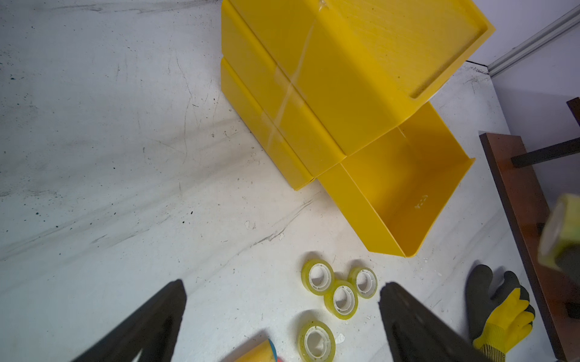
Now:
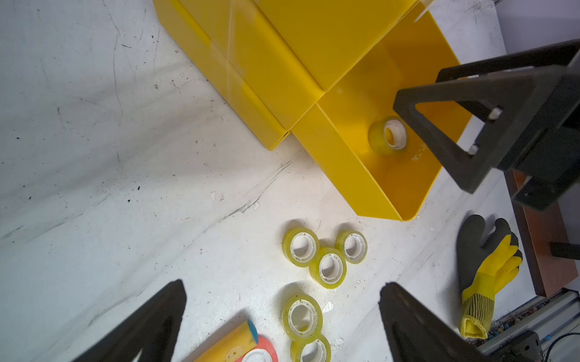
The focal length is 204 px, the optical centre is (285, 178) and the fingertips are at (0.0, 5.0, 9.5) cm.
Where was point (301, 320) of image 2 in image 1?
[315, 348]
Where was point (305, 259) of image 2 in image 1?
[321, 288]
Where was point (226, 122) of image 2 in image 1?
[262, 164]
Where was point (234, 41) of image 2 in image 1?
[282, 115]
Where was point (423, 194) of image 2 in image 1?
[423, 234]
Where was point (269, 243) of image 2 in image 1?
[290, 270]
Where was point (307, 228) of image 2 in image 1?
[324, 260]
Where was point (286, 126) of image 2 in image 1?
[313, 174]
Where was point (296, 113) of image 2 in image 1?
[323, 167]
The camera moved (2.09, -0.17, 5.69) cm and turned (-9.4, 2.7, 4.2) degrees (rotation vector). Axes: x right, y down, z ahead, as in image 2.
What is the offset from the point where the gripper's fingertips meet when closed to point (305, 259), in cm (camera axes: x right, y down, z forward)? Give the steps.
In image 1: (321, 288)
Lens distortion: small, but non-square pixels can throw off triangulation
Estimated depth ≈ 26.4 cm
Right of the camera ≈ 2.6 cm
Down from the camera ≈ 9.9 cm
From the fingertips = (right, down, depth) − fingertips = (2.6, 9.9, 26.4) − (0.0, 5.0, 9.5) = (2.6, 4.9, 16.9) cm
Between the fingers? no
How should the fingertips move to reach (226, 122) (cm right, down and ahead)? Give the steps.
In image 1: (262, 164)
Lens distortion: small
With the camera's turn undone = (262, 164) rotated by (9.4, -2.7, -4.2) degrees = (249, 132)
Disparity in x = 249 − 226 = 23 px
Pixels from centre = 249 − 285 = -36 px
Depth = (focal length × move right − pixels from centre × move ahead) ÷ disparity = (204 × 2.09 − (-36) × 5.69) ÷ 23 = (426.36 − (-204.84)) ÷ 23 = 631.2 ÷ 23 = 27.4 cm
Right of the camera ≈ -7.9 cm
Down from the camera ≈ -7.1 cm
From the fingertips = (right, down, depth) − fingertips = (-7.9, -7.1, 27.4) − (0.0, 5.0, 9.5) = (-7.9, -12.1, 17.9) cm
Between the fingers? no
